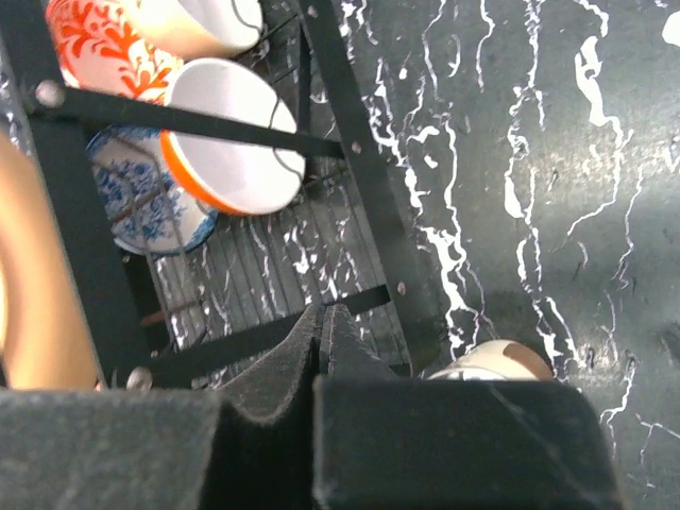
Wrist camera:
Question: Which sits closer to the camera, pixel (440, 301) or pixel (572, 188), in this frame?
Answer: Pixel (572, 188)

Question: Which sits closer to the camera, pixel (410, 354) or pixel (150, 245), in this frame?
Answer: Pixel (410, 354)

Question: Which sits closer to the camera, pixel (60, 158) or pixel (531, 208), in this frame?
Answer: Pixel (60, 158)

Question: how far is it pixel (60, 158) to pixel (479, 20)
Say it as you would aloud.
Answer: Twenty-seven centimetres

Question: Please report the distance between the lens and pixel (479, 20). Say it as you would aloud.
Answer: Thirty-one centimetres

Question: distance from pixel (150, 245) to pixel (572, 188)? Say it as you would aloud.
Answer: Thirty-three centimetres

